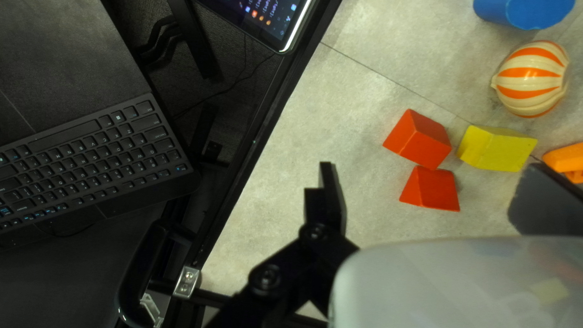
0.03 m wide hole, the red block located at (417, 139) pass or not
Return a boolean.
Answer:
false
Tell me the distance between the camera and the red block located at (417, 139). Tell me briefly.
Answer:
I'd estimate 0.263 m.
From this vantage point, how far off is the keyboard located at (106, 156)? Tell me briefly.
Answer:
The keyboard located at (106, 156) sits about 0.471 m away.
